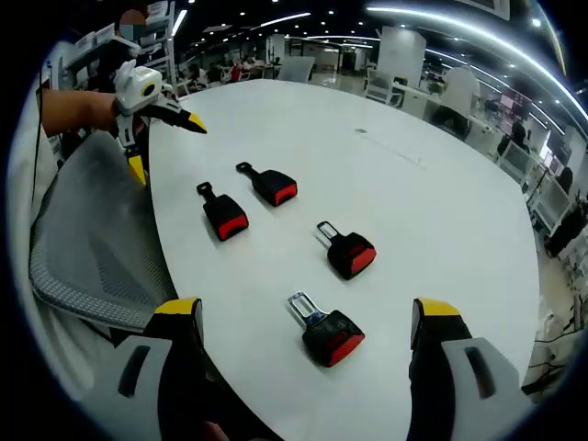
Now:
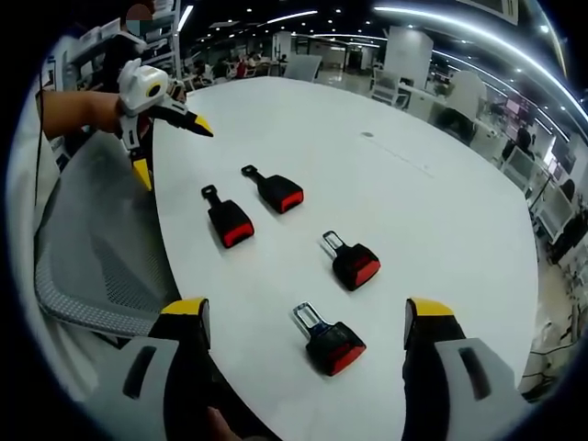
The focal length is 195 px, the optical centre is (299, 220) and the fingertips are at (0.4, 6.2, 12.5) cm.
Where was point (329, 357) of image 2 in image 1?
[326, 347]
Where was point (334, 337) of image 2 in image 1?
[331, 326]
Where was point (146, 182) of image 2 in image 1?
[141, 178]
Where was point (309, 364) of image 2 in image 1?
[305, 355]
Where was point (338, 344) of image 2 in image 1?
[335, 334]
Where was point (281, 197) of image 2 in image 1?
[275, 190]
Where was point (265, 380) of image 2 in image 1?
[261, 373]
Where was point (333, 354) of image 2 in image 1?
[331, 343]
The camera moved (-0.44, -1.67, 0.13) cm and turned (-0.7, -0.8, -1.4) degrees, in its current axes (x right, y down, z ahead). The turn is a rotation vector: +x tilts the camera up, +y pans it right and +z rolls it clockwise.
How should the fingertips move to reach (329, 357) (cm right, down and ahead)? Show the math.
Match in image 1: (326, 347)
Lens distortion: too large to triangulate
Depth by eye ≈ 16.0 cm
Right of the camera ≈ 3.0 cm
Down from the camera ≈ 13.8 cm
From the fingertips = (right, down, depth) - fingertips = (3.0, 13.8, 16.0) - (0.4, 6.2, 12.5) = (2.6, 7.6, 3.5) cm
If I closed now, would that point be between the fingertips? no
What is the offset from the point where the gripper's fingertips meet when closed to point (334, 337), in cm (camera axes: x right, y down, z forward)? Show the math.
Match in image 1: (331, 326)
Lens distortion: too large to triangulate
Depth by eye ≈ 17.5 cm
Right of the camera ≈ 3.7 cm
Down from the camera ≈ 12.2 cm
From the fingertips = (right, down, depth) - fingertips = (3.7, 12.2, 17.5) - (0.4, 6.2, 12.5) = (3.3, 6.0, 5.0) cm
If I closed now, would that point be between the fingertips? no
